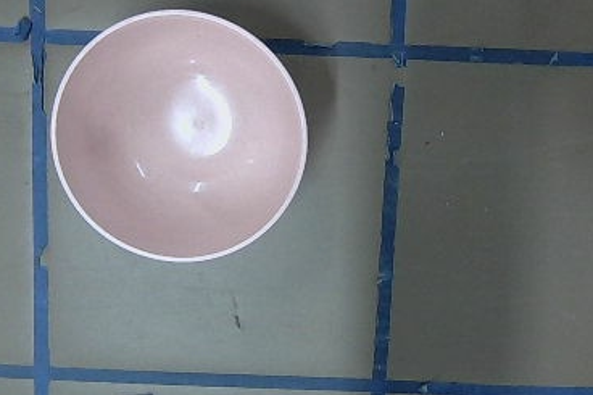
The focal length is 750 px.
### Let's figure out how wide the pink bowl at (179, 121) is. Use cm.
~15.0 cm

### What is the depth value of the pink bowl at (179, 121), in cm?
~49.6 cm

